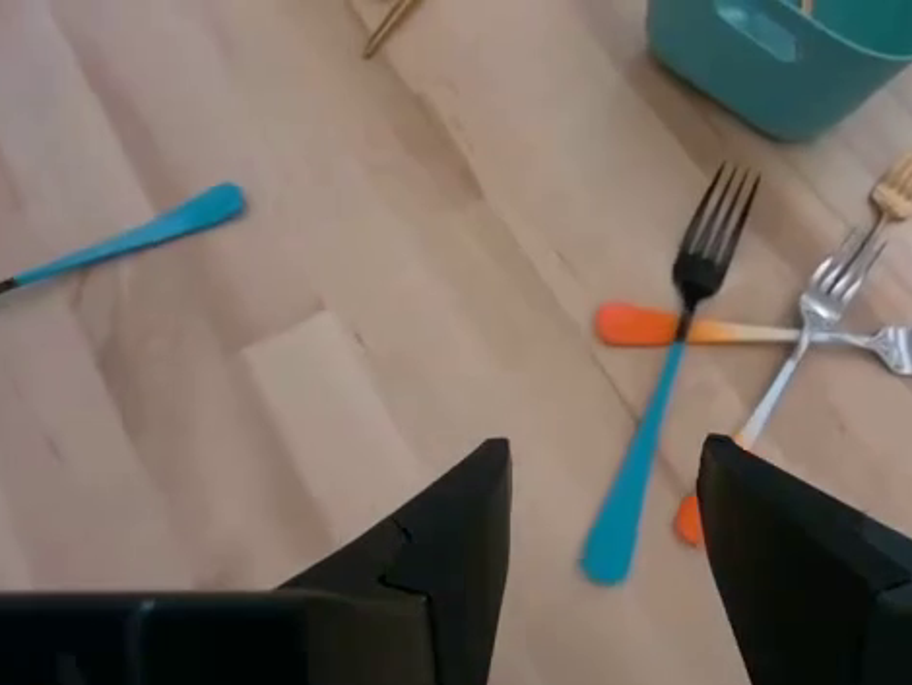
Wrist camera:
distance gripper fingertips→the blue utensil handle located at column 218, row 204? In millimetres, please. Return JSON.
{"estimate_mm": 259}
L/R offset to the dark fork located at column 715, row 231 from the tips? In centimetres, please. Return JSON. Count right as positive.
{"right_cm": 7.3}
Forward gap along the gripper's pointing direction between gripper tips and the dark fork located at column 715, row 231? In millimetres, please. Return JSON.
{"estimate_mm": 230}
